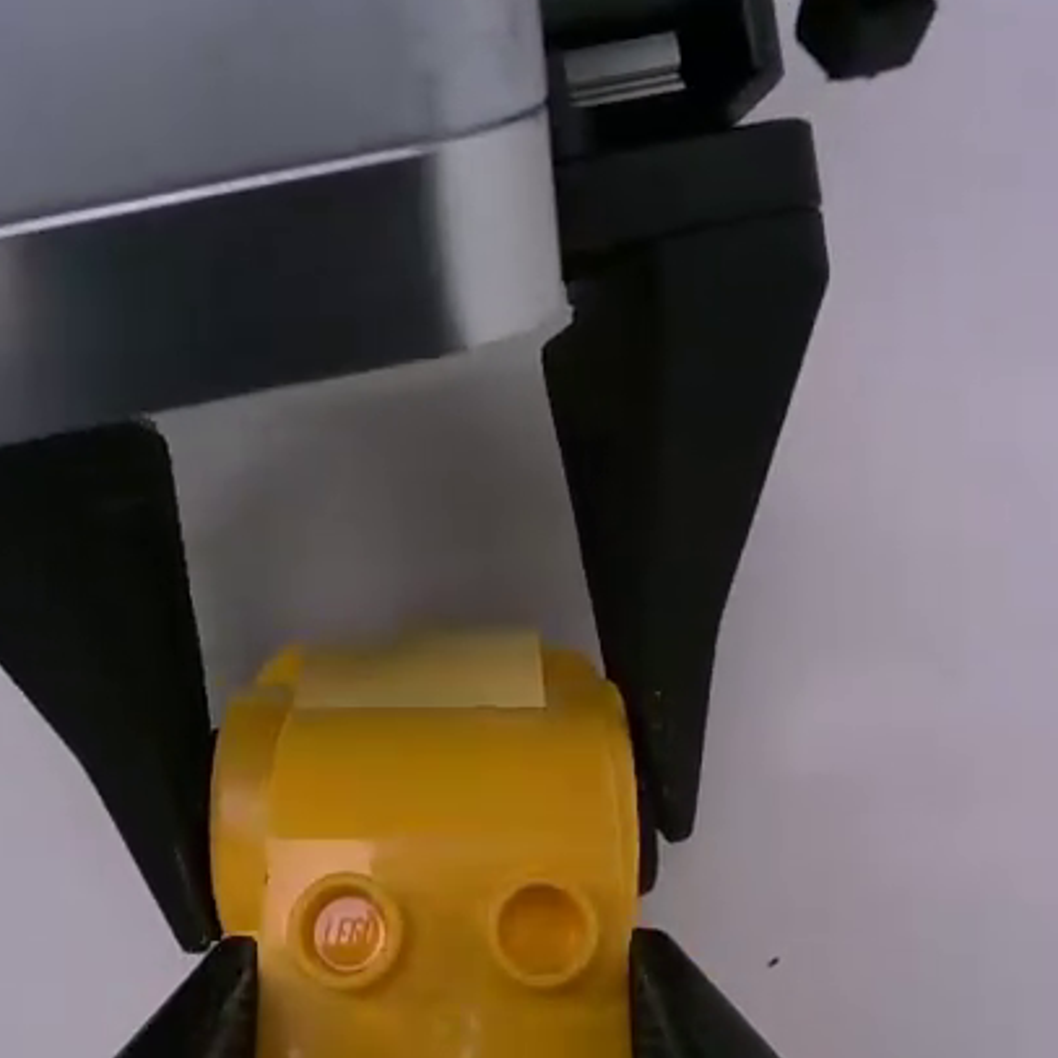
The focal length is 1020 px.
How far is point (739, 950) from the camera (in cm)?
15.1
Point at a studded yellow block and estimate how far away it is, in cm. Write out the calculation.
Location: (425, 796)
Edges: (254, 937), (629, 932)
Size in pixels = √((629 − 254)² + (937 − 932)²) = 375 px
True size ≈ 3.1 cm
Distance from the camera = focal length × true size / size in pixels = 1020 × 3.1 / 375 = 8.4 cm
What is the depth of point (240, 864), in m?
0.102
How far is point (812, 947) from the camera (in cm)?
15.0
